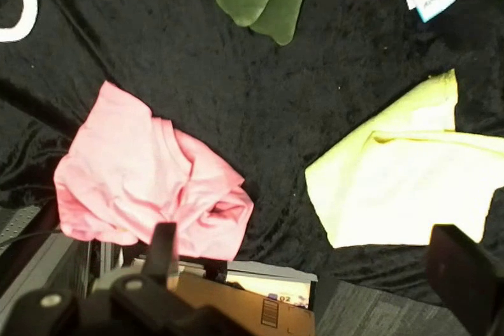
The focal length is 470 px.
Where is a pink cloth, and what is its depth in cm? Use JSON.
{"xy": [141, 166], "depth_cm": 54.0}
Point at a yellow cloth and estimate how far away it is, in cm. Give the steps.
Location: (412, 192)
Edge pixels: (331, 244), (487, 136)
Size in pixels = sqrt((487 - 331)^2 + (244 - 136)^2) = 190 px
True size ≈ 20.1 cm
Depth = focal length * true size / size in pixels = 470 * 20.1 / 190 = 49.7 cm
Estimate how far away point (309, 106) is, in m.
0.500
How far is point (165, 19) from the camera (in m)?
0.481
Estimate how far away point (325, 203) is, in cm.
53.6
